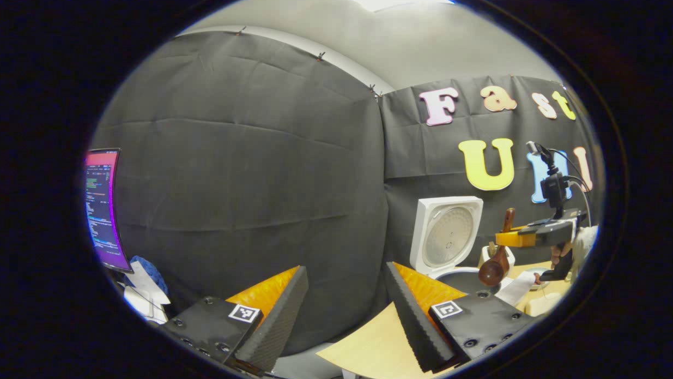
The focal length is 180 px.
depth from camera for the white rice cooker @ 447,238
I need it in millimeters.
453 millimeters

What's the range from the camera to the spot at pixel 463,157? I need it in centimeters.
82.1 centimeters

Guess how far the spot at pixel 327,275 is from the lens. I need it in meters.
0.815 meters

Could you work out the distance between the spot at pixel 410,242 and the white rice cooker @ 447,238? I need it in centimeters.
61.4 centimeters

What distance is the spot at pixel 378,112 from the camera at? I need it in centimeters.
132.0 centimeters

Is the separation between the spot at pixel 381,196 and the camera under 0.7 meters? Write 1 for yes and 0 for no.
0

